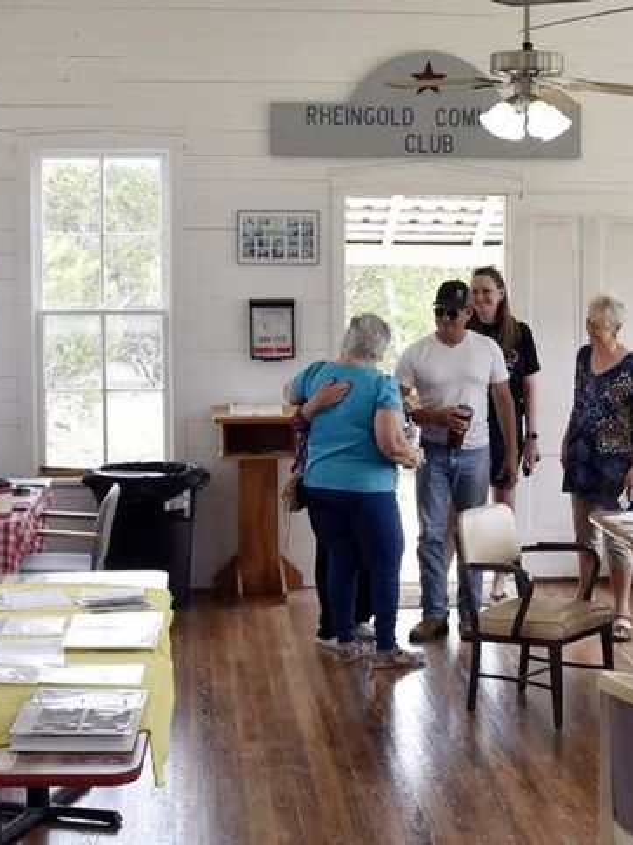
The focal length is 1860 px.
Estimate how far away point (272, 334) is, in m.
10.281
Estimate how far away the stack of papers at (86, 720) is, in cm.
448.0
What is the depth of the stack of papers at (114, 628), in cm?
547.7
